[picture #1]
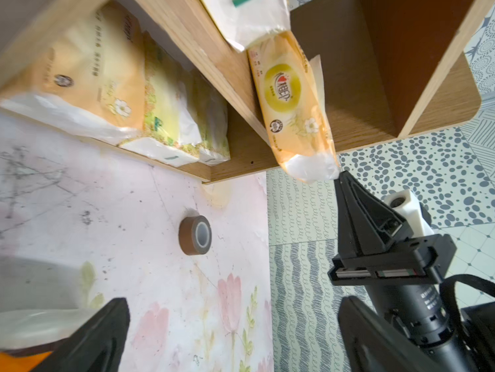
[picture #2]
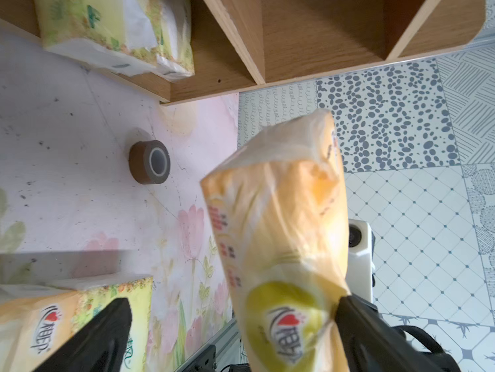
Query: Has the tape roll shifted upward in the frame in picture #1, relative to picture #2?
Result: no
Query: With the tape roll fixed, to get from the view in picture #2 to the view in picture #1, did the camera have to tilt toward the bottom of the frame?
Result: no
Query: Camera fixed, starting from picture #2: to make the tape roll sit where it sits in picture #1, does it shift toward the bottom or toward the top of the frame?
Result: toward the bottom
